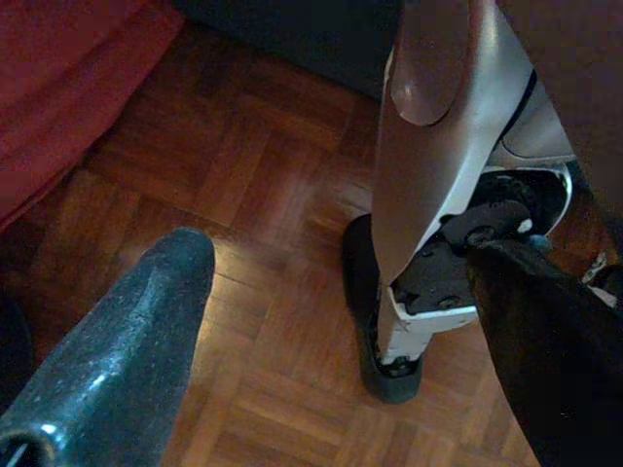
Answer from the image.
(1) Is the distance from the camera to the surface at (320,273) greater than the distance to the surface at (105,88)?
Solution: yes
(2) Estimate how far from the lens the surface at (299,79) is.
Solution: 477mm
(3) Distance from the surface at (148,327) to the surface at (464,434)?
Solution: 540mm
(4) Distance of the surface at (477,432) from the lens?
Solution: 493mm
